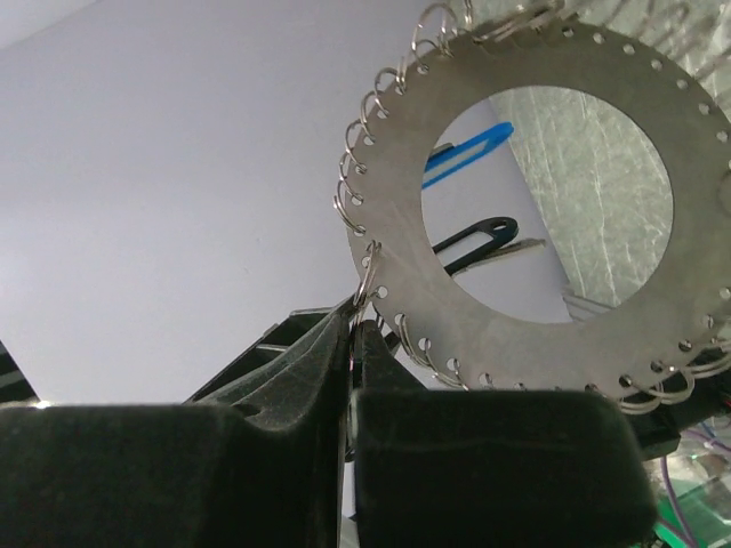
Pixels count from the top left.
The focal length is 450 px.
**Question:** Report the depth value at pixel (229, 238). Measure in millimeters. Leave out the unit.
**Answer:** 711

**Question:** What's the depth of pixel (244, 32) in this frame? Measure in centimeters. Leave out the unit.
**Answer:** 67.7

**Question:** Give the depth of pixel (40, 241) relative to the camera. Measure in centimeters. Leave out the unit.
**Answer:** 69.3

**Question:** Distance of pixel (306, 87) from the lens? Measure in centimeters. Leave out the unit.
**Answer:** 69.1

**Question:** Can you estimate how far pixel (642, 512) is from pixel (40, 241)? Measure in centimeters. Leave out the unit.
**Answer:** 85.6

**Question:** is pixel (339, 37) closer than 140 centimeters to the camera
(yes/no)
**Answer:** Yes

